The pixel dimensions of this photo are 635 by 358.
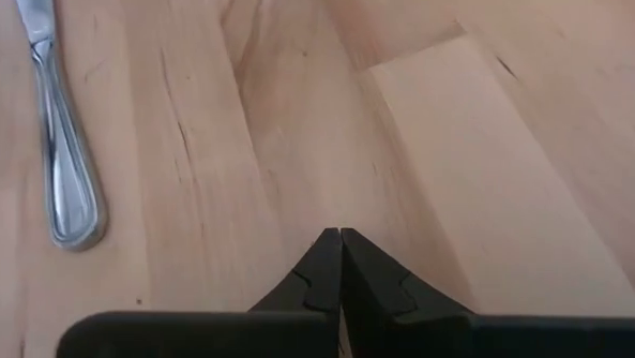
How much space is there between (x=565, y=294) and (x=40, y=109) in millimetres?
211

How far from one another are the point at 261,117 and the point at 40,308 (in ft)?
0.341

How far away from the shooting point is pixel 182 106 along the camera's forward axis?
5.61 inches

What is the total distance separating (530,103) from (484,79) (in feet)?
0.057

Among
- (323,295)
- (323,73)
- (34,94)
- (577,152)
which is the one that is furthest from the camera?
(34,94)

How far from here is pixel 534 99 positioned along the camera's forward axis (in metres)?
0.121

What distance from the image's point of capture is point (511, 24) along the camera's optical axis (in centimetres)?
13.4

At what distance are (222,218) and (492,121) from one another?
0.326 feet

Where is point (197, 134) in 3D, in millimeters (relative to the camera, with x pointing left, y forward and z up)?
(47, 136, 18)

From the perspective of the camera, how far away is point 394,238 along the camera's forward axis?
0.360 ft

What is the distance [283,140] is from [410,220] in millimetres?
54

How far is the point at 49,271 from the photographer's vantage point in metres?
0.123

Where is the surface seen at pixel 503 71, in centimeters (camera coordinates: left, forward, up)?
(-6.8, 12.7, 3.9)

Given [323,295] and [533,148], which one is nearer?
[323,295]

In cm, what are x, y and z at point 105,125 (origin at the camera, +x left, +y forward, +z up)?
(9.0, 14.5, 2.3)

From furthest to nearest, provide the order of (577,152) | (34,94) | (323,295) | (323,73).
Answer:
1. (34,94)
2. (323,73)
3. (577,152)
4. (323,295)

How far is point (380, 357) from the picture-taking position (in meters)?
0.064

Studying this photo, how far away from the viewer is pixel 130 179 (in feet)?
0.435

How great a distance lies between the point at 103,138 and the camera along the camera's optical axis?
142 millimetres

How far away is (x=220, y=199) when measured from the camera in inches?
4.87

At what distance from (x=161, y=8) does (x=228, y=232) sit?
0.123m

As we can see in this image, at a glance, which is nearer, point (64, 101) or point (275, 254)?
point (275, 254)
